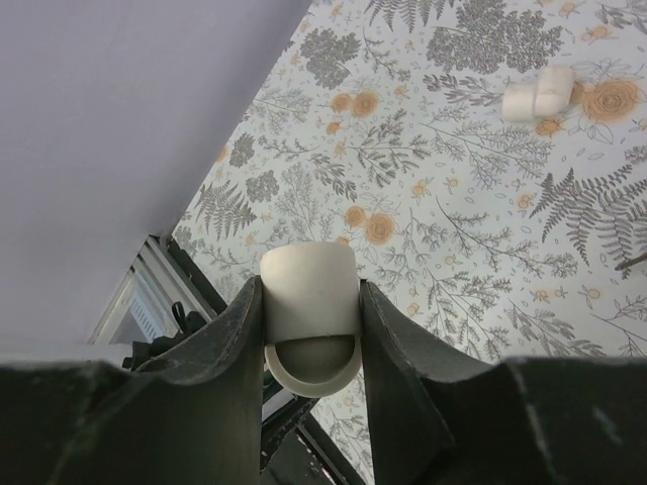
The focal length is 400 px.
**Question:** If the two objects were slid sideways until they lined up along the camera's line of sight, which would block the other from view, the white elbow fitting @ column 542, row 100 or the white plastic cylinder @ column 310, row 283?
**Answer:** the white plastic cylinder

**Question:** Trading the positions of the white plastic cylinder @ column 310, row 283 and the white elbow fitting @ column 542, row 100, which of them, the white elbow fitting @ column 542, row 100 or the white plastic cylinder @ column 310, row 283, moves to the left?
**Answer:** the white elbow fitting

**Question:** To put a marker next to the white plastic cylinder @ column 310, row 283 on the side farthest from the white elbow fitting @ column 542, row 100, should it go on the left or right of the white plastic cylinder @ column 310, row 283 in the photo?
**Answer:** left

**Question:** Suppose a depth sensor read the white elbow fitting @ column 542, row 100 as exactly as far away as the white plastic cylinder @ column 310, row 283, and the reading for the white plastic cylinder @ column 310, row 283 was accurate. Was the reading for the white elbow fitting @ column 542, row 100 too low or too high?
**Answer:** too low

